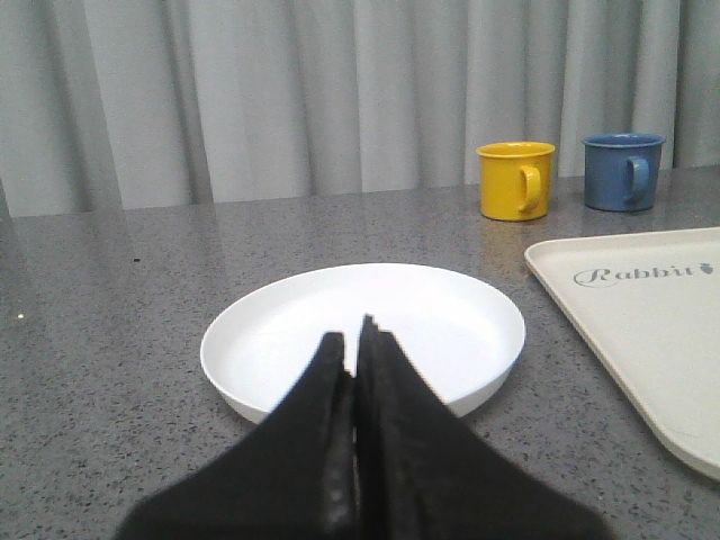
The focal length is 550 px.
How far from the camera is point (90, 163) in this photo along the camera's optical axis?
2.362 ft

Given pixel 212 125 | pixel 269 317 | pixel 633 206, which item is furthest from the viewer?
pixel 212 125

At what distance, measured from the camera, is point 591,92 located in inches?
26.31

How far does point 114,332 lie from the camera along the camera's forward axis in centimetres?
38.7

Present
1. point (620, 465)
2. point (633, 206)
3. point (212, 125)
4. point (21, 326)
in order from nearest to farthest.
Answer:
point (620, 465), point (21, 326), point (633, 206), point (212, 125)

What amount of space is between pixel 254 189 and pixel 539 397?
20.22 inches

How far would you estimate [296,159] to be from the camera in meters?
0.700

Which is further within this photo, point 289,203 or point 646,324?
point 289,203

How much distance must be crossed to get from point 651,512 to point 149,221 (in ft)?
1.971

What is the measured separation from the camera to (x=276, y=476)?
0.066 metres

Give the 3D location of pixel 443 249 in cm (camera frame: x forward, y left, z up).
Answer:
(49.2, -7.4, -0.4)

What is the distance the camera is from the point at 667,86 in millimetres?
657

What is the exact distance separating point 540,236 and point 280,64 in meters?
0.367

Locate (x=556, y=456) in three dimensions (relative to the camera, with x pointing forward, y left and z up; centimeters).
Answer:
(23.6, -8.3, -9.0)

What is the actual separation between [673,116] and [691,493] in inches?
23.06

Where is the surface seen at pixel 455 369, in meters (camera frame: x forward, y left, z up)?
(0.301, -0.051, -0.068)

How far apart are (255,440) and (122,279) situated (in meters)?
0.454

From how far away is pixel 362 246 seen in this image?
517 millimetres

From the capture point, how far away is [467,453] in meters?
0.072

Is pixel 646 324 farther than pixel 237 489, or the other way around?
pixel 646 324

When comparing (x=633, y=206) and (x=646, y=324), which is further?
(x=633, y=206)

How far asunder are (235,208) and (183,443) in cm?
45.7

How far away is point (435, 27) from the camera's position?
0.654 m
